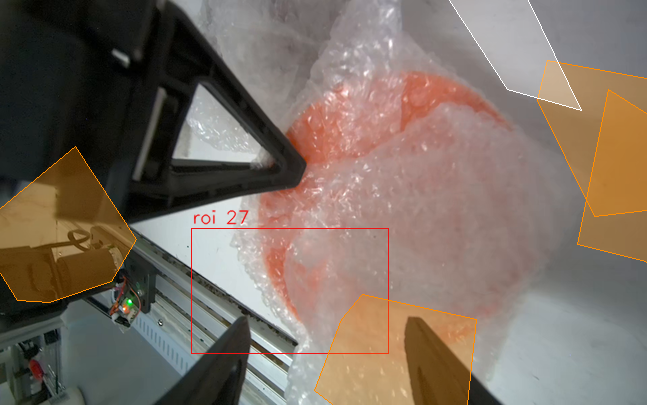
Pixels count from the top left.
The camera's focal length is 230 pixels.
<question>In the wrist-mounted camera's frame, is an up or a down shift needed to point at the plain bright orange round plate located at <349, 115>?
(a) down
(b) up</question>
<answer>b</answer>
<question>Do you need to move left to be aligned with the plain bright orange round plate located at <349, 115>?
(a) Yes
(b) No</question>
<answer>b</answer>
